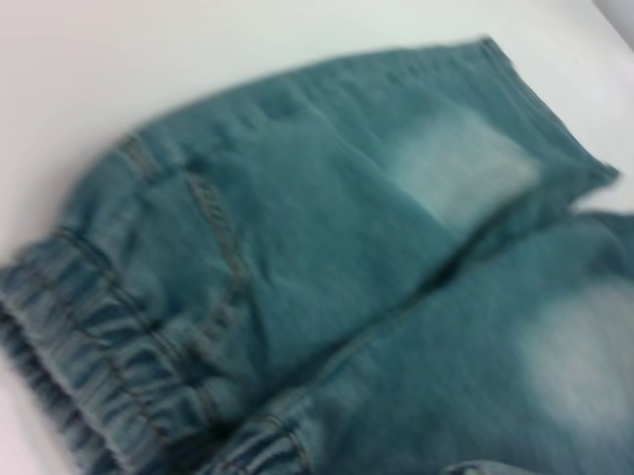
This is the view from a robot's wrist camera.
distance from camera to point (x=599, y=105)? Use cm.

64.0 centimetres

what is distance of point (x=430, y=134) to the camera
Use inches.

17.1 inches

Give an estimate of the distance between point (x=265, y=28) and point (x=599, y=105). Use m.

0.401 metres

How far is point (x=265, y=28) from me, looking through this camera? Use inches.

16.5 inches

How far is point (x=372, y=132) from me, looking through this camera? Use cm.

40.0 centimetres

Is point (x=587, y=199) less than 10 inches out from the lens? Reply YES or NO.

NO

